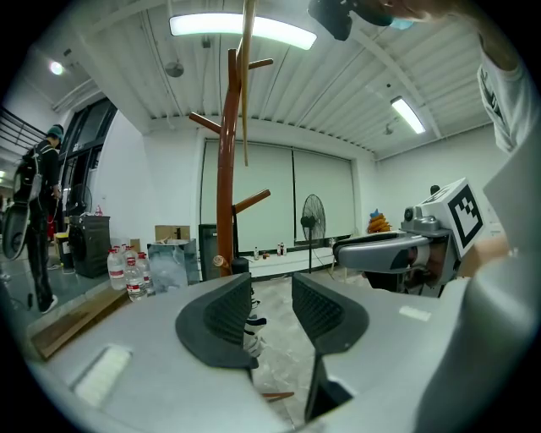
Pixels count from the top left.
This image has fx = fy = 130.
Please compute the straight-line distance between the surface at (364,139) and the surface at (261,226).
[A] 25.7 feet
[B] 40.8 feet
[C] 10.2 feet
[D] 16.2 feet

C

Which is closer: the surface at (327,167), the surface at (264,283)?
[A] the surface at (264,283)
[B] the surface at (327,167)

A

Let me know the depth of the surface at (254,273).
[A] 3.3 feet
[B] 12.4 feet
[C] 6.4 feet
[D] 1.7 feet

C

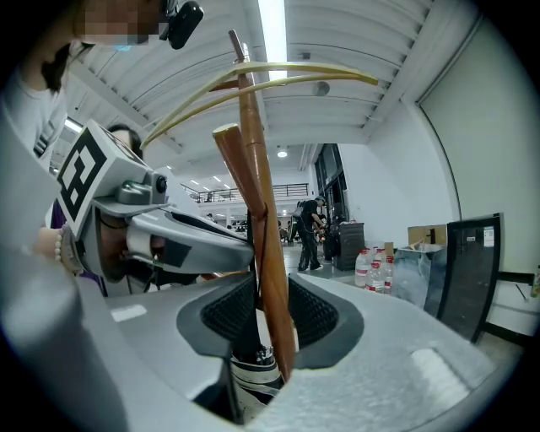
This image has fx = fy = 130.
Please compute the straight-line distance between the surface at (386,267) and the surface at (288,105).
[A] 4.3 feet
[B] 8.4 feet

B

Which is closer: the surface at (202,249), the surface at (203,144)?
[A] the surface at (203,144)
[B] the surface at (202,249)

B

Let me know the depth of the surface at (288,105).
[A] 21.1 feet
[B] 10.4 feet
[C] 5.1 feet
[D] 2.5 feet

C

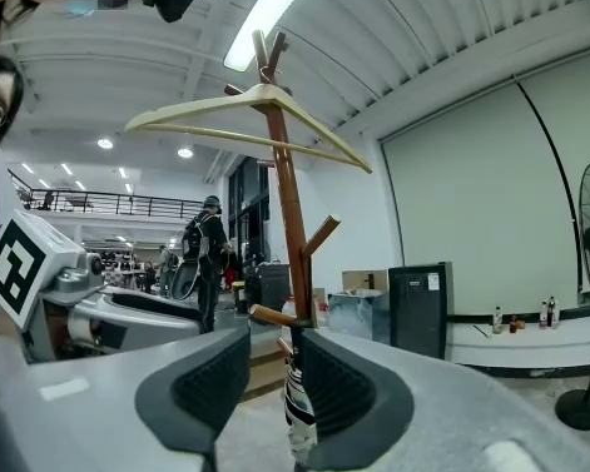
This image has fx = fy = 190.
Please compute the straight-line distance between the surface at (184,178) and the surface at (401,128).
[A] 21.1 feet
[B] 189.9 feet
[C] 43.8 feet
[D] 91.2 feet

A

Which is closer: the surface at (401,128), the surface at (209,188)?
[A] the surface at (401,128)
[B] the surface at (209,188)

A

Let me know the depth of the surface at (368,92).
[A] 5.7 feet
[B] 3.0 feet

A

